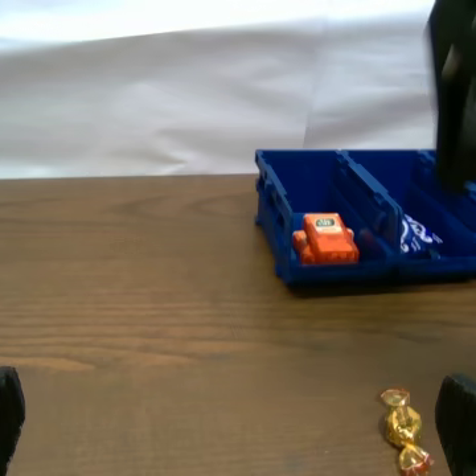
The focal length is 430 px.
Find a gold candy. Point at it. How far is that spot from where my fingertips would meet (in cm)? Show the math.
Where the fingertips would meet: pixel (221, 397), depth ≈ 9.6 cm
Gold candy: pixel (402, 417), depth ≈ 27.4 cm
Ahead = object depth − fingertip depth = 27.4 − 9.6 = 17.8 cm
Right of the fingertips ≈ 11.7 cm
Down from the fingertips ≈ 7.9 cm
Distance = √(ahead² + right² + down²) = √(17.8² + 11.7² + 7.9²) = 22.7 cm
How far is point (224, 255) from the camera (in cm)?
44.7
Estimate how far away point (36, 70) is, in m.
0.528
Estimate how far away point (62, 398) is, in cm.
29.1
